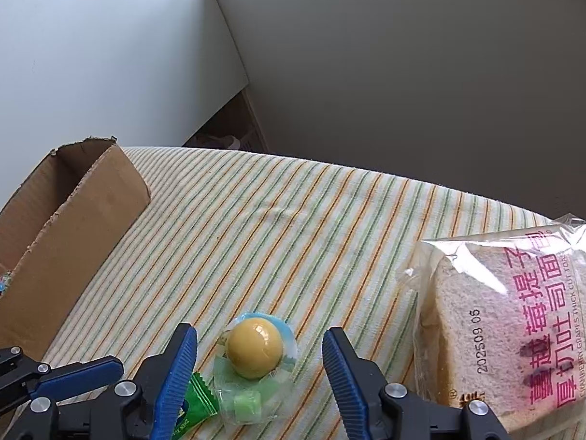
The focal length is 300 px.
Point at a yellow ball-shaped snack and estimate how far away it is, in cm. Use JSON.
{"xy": [255, 344], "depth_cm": 12.9}
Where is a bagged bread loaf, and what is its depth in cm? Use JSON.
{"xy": [499, 351], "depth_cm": 7.2}
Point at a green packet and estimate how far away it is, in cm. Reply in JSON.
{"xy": [199, 405], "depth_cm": 13.0}
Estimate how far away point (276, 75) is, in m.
0.59
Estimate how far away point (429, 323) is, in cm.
10.1
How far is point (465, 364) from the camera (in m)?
0.08
